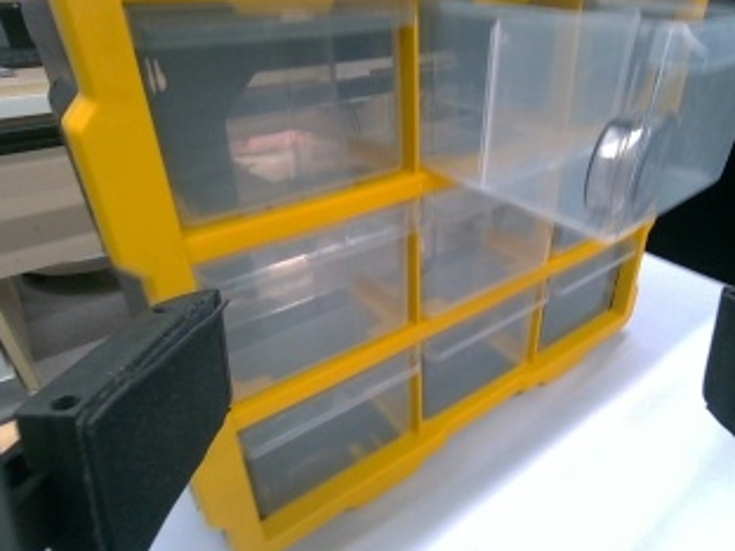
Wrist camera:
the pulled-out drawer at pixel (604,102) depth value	19 centimetres
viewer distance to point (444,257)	30 centimetres
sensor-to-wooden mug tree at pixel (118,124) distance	No wooden mug tree in this image
